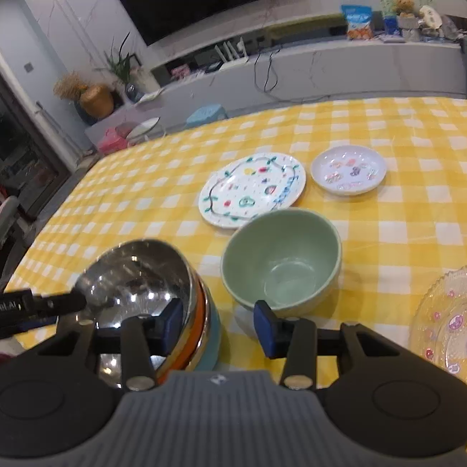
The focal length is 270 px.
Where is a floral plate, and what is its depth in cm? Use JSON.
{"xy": [258, 184], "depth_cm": 36.1}
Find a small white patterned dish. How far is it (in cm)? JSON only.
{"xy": [346, 171], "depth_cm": 31.2}
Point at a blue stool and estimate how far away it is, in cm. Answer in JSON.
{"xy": [208, 114], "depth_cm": 144.6}
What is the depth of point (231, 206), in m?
0.35
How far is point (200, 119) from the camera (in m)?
1.45
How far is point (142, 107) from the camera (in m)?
1.93
